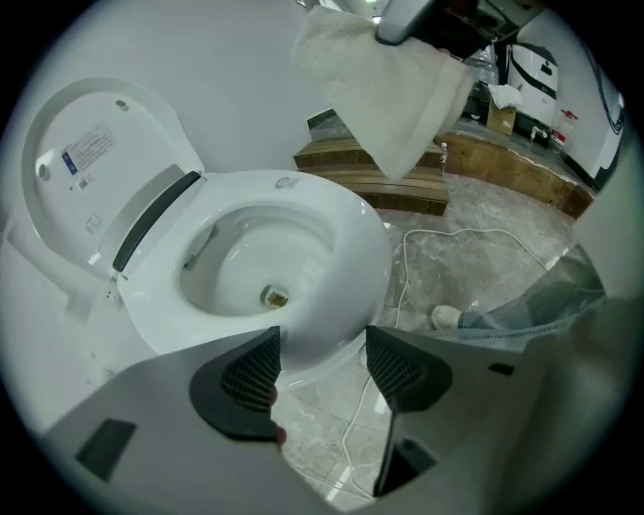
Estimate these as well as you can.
(1) distance camera the spot at column 207, row 242
Solution: 0.315 m.
(2) The spot at column 407, row 288 from the spot at column 392, row 128, distance?
Solution: 0.533 m.
(3) Check if the spot at column 392, row 128 is closer to camera than the spot at column 235, row 143. Return a boolean.
Solution: True
(4) which is deeper the spot at column 237, row 198 or the spot at column 249, row 127
Solution: The spot at column 249, row 127.
(5) How far does the spot at column 407, row 288 lie from the point of view of this shot?
Solution: 0.514 m.
(6) Give me the range from the camera to the spot at column 432, row 210.
Solution: 0.646 m.
